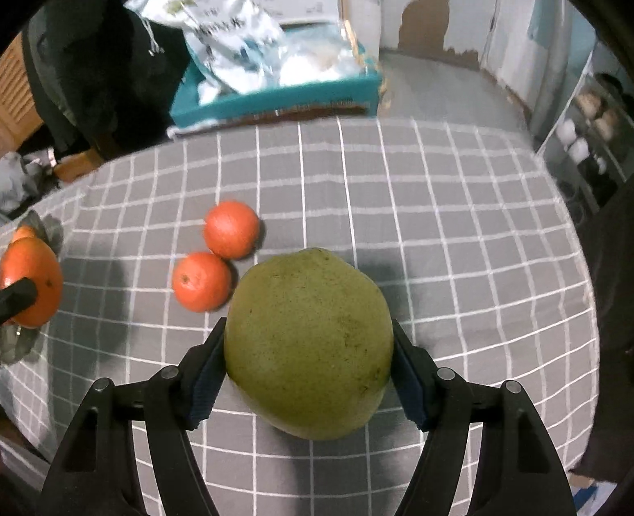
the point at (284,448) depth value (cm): 14
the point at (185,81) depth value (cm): 35
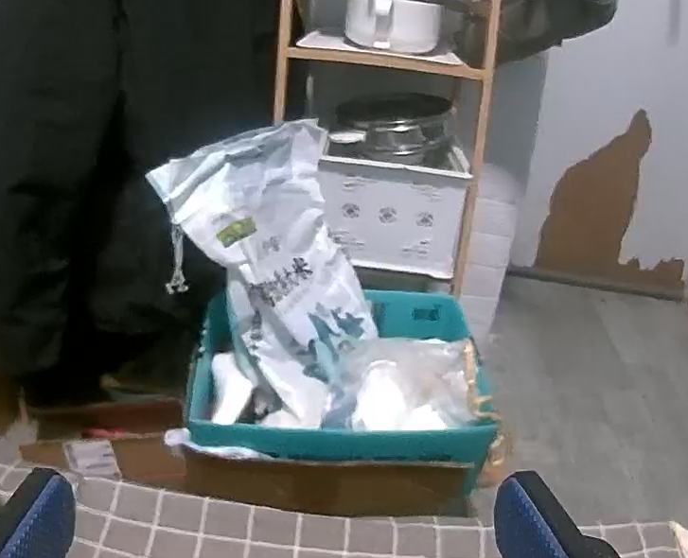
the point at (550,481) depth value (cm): 105
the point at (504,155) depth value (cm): 113
